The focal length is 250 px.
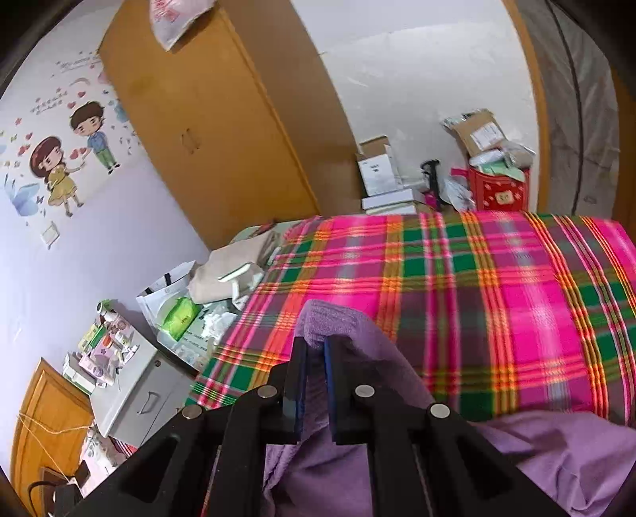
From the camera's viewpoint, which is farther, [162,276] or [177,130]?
[162,276]

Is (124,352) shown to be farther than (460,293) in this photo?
Yes

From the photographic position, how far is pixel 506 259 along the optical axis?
27.0 cm

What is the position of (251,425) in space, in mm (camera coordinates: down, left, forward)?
(44, 19, 62)

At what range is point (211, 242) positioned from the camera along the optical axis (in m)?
1.282

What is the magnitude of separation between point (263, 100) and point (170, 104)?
45.2 centimetres

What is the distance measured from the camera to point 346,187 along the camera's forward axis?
3.382 ft

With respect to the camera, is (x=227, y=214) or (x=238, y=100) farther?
(x=227, y=214)

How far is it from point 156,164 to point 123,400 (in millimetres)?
1079

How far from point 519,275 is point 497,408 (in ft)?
0.599

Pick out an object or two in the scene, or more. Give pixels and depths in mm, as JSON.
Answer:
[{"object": "grey cabinet", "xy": [135, 394], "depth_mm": 577}, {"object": "pink-and-green plaid bedspread", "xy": [497, 286], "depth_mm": 251}, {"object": "yellow wardrobe", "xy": [207, 119], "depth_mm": 674}]

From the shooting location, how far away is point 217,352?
1.183 ft

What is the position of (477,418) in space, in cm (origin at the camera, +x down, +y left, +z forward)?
(13.1, -15.1, 16.4)

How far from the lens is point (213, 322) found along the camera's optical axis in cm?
56.7

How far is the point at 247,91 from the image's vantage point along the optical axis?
1.835 ft

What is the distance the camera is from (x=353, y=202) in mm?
1091

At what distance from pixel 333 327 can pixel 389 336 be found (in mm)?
173

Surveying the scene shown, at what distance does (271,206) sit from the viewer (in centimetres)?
90.4
